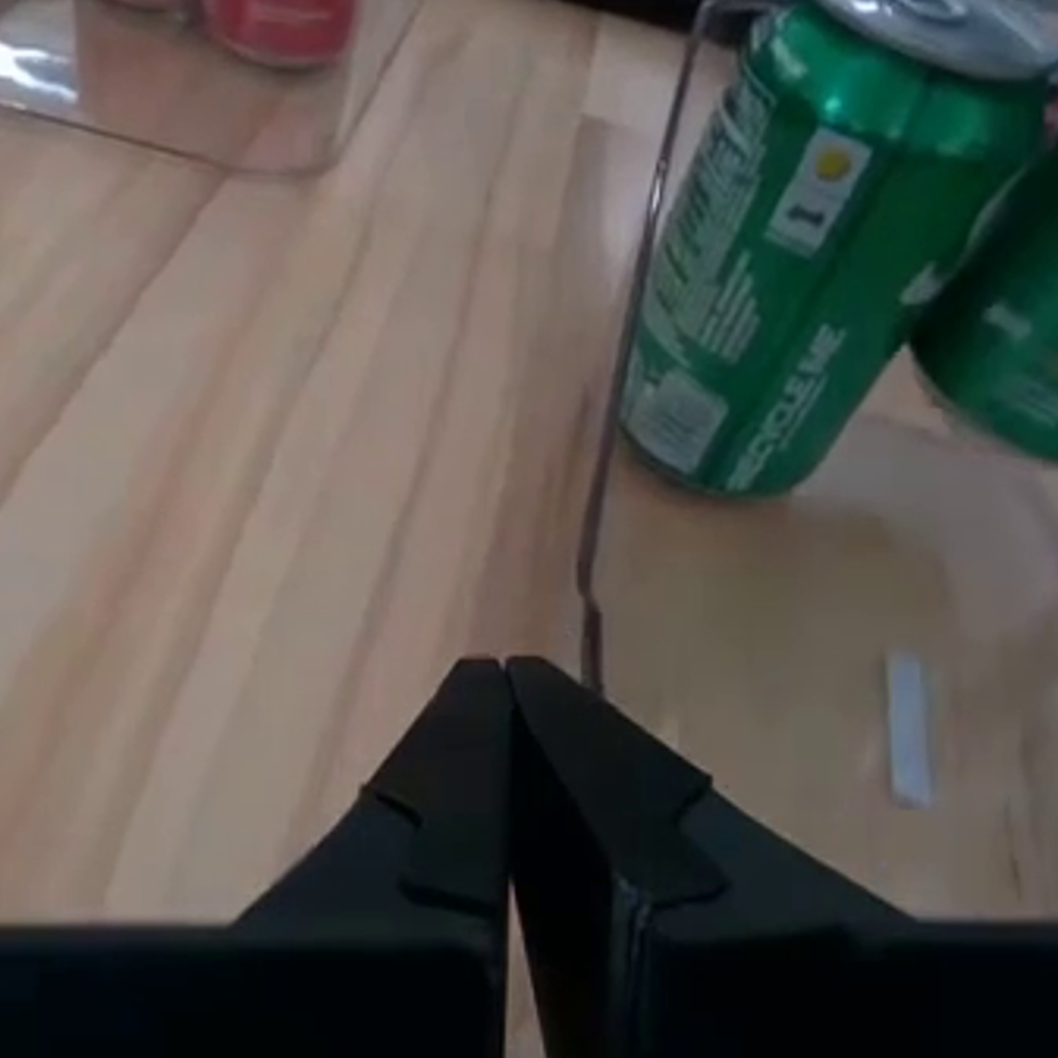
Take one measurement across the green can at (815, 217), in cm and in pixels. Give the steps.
True span ~ 6.2 cm
Edge pixels: (704, 141), (932, 298)
Apparent span = sqrt((932 - 704)**2 + (298 - 141)**2) = 277 px
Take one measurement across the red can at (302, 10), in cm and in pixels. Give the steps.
True span ~ 5.5 cm
Edge pixels: (205, 10), (356, 10)
Apparent span = 356 - 205 = 151 px
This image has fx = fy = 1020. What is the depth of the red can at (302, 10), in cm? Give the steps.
Depth = focal length * true span / apparent span = 1020 * 5.5 / 151 = 37.2 cm
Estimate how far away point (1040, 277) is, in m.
0.226
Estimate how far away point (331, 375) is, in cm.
29.5
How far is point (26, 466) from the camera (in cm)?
25.4
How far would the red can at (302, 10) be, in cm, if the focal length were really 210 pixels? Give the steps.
Depth = focal length * true span / apparent span = 210 * 5.5 / 151 = 7.6 cm
